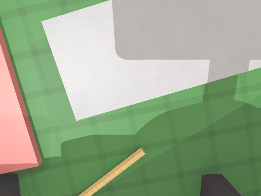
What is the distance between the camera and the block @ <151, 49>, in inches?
3.3 in.
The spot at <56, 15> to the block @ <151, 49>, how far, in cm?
5.1 cm.
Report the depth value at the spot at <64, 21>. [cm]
8.1 cm.
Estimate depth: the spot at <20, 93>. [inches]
4.2 in.
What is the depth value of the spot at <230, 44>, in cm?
8.3 cm.
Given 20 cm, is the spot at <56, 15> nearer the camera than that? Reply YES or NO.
YES.
